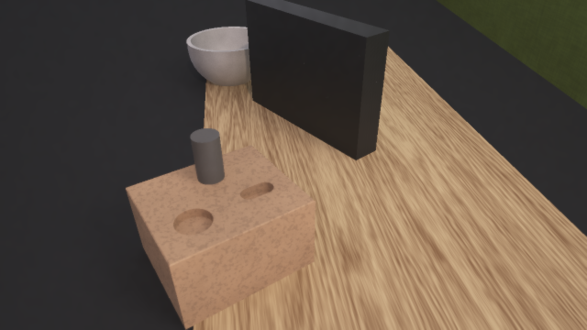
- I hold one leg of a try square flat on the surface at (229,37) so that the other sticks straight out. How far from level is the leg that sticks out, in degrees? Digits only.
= 5
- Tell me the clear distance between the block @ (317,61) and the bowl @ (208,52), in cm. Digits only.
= 2.1
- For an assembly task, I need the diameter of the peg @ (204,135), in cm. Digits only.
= 1.5
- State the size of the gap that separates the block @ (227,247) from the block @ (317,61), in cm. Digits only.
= 8.7
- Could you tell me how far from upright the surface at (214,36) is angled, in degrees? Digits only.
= 3
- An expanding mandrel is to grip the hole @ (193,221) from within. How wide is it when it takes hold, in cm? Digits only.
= 1.9
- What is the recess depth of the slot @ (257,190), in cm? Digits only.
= 0.6
